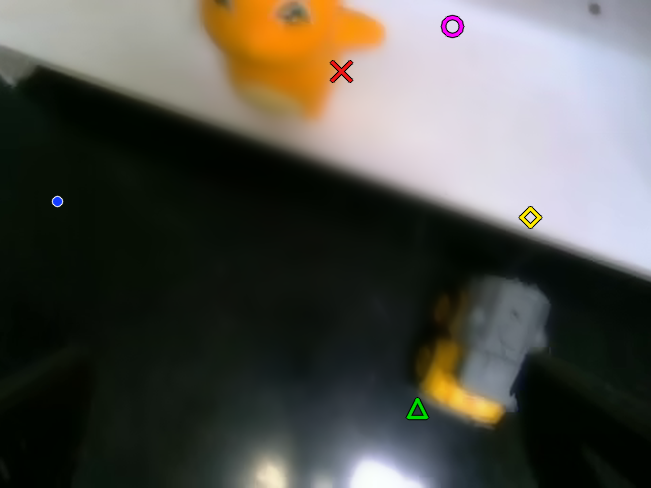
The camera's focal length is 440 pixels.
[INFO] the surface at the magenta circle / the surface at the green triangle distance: 28 cm
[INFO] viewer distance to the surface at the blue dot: 35 cm
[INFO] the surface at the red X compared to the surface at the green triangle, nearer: the surface at the red X
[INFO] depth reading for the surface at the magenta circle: 30 cm
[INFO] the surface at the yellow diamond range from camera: 28 cm
